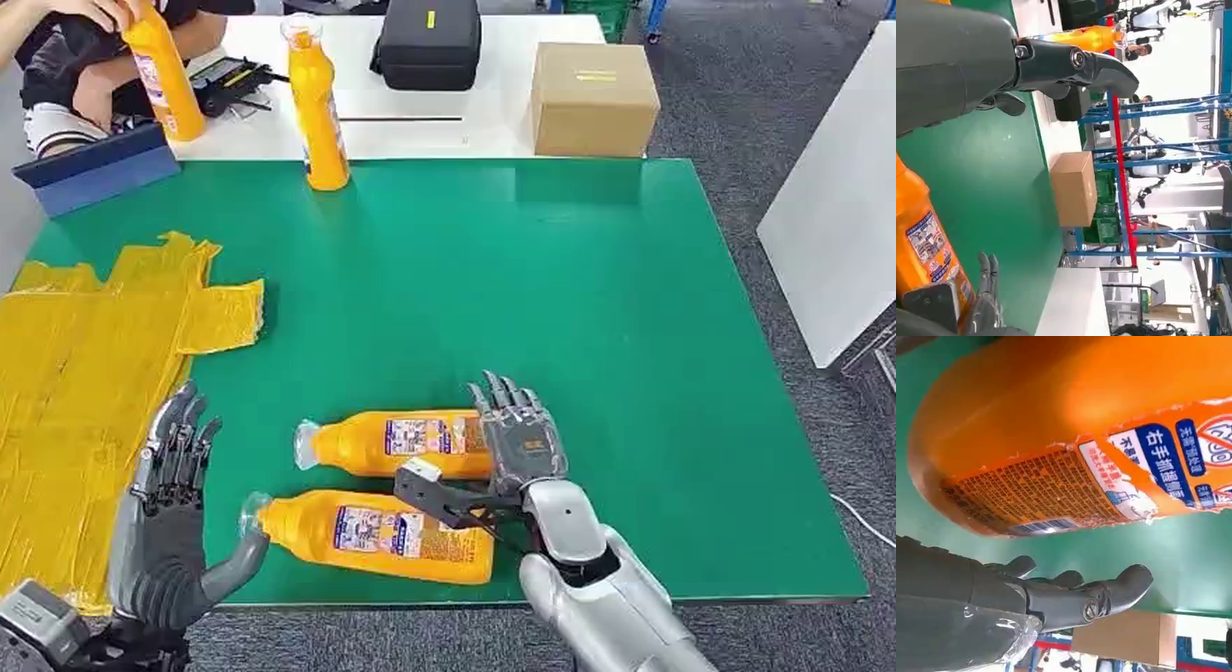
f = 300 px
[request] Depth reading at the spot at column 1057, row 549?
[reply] 407 mm
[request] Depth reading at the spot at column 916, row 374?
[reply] 167 mm
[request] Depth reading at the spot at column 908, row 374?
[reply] 168 mm
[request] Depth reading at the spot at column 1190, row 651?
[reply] 2205 mm
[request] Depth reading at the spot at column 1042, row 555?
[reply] 447 mm
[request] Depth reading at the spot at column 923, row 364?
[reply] 160 mm
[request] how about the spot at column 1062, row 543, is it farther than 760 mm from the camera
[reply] No
